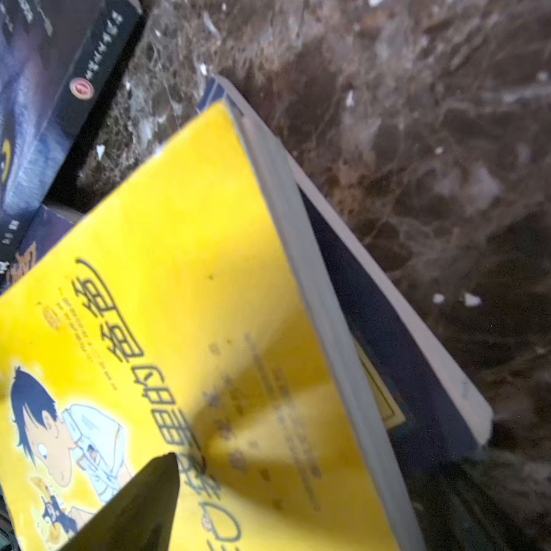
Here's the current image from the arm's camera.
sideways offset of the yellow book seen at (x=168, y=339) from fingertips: left 3.5 centimetres
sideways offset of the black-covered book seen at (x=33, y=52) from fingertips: left 12.3 centimetres
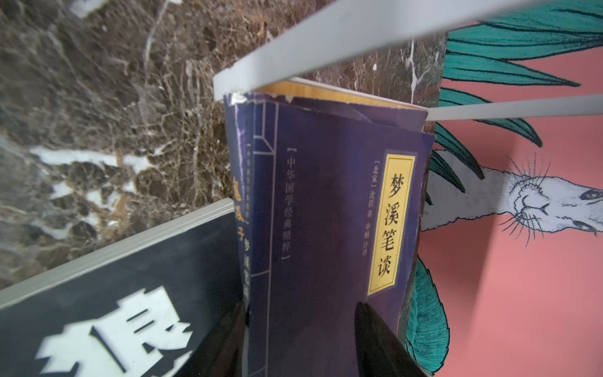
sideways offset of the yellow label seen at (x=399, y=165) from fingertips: right 6.6 centimetres
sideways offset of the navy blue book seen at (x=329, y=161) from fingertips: right 1.7 centimetres
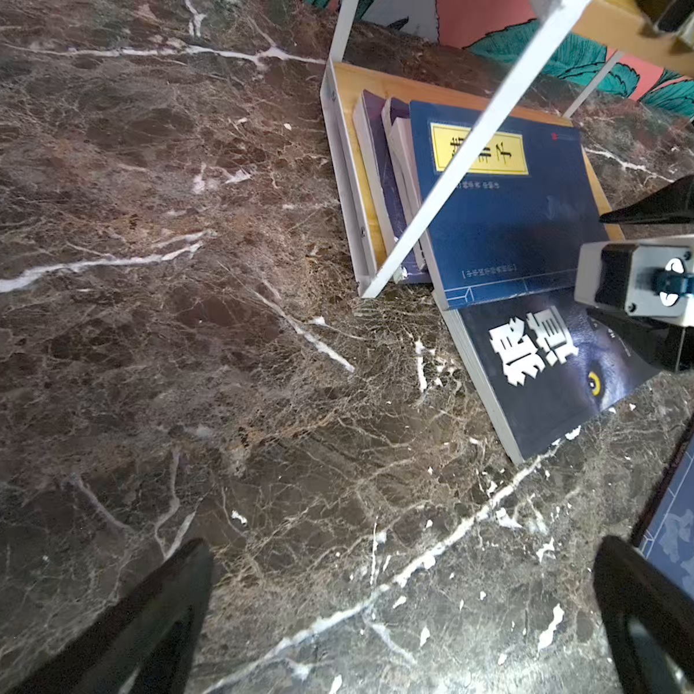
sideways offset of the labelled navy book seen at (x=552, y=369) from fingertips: right 13.2 centimetres
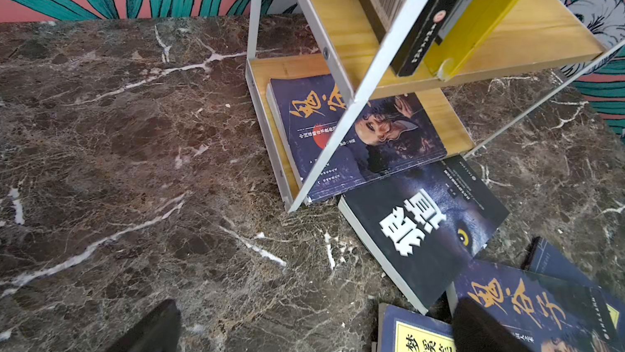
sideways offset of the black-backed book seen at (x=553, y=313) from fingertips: right 29.1 centimetres
